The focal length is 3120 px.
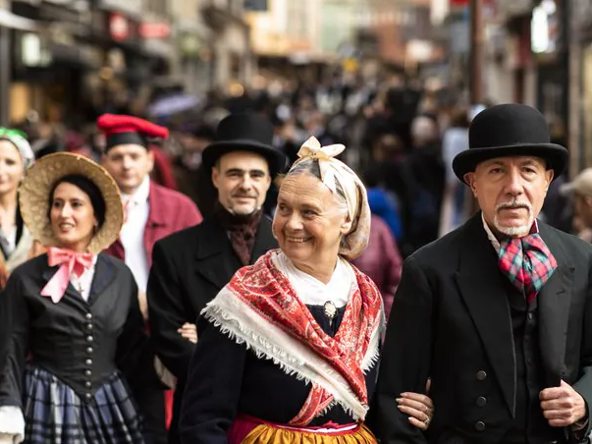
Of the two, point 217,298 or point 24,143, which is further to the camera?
point 24,143

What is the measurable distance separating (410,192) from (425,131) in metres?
6.05

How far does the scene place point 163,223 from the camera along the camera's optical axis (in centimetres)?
1465

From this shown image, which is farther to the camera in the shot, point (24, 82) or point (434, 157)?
point (24, 82)

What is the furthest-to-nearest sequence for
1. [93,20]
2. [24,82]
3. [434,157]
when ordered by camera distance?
1. [93,20]
2. [24,82]
3. [434,157]

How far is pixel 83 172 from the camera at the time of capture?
41.7ft

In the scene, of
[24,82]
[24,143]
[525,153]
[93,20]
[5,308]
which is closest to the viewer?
[525,153]

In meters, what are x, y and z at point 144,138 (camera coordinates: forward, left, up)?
(15.57, 0.75, 0.41)

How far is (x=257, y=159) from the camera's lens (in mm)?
12534

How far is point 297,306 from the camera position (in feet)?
29.0

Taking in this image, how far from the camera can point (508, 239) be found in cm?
872

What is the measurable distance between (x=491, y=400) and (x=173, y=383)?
460cm

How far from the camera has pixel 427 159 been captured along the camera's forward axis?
33037mm

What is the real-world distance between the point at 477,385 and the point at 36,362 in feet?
13.2

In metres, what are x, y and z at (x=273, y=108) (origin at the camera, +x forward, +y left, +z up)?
(54.67, 0.40, 1.99)

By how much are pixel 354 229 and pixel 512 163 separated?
710mm

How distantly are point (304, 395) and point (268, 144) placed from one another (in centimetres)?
386

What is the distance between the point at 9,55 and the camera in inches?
2124

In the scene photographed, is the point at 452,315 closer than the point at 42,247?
Yes

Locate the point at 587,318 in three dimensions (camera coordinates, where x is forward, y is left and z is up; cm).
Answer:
(888, -83, -28)

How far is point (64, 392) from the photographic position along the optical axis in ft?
39.9

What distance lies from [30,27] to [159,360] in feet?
129

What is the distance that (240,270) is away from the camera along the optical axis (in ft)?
30.4
